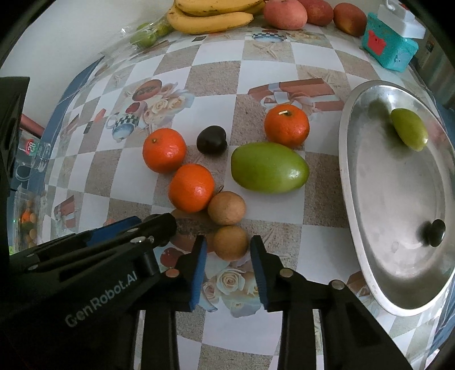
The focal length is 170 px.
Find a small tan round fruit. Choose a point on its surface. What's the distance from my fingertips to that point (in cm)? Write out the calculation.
Where the fingertips would meet: pixel (228, 243), depth ≈ 12.9 cm
Small tan round fruit: pixel (226, 208), depth ≈ 12.0 cm
Ahead = object depth − fingertip depth = 12.0 − 12.9 = -0.9 cm
Right of the fingertips ≈ -0.1 cm
Down from the fingertips ≈ -2.8 cm
Distance = √(ahead² + right² + down²) = √((-0.9)² + (-0.1)² + (-2.8)²) = 2.9 cm
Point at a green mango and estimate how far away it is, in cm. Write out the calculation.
Pixel: (264, 167)
Edges: (270, 142), (270, 193)
Size in the image = 193 − 142 = 51 px
Physical size ≈ 3.5 cm
Distance from the camera = focal length × physical size / size in the image = 170 × 3.5 / 51 = 11.7 cm
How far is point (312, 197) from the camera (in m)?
0.129
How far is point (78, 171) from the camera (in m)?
0.202
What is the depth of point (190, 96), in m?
0.175
